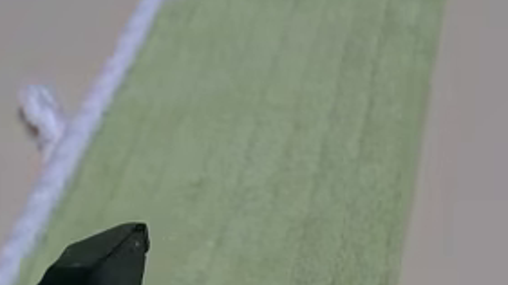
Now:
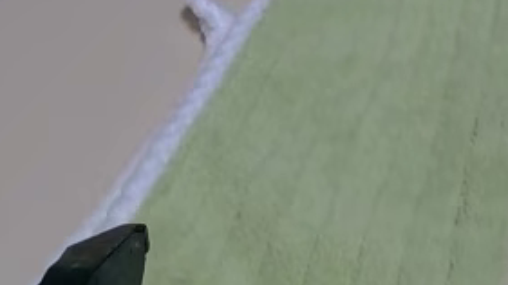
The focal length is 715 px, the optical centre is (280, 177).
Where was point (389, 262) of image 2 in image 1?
[357, 251]
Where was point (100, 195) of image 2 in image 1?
[75, 183]
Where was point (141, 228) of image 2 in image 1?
on the gripper
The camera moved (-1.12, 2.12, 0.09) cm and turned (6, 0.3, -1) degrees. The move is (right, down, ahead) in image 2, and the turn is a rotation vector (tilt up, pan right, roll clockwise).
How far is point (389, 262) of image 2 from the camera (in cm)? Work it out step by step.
Match in image 1: (357, 251)
Lens distortion: small
Corrected for the turn = (357, 251) rotated by (-6, -0.3, 1) degrees = (352, 329)
Shift in y = 329 - 262 = 67 px
Pixels from centre = 329 - 177 = 152 px
Depth = (focal length × move down - pixels from centre × move ahead) / shift = (715 × 2.12 - 152 × 0.09) / 67 = (1515.8 - 13.68) / 67 = 1502.12 / 67 = 22.4 cm
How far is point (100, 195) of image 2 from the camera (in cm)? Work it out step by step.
Match in image 1: (75, 183)
Lens distortion: small
Corrected for the turn = (75, 183) rotated by (-6, -0.3, 1) degrees = (69, 255)
Shift in y = 255 - 195 = 60 px
Pixels from centre = 255 - 177 = 78 px
Depth = (focal length × move down - pixels from centre × move ahead) / shift = (715 × 2.12 - 78 × 0.09) / 60 = (1515.8 - 7.02) / 60 = 1508.78 / 60 = 25.1 cm
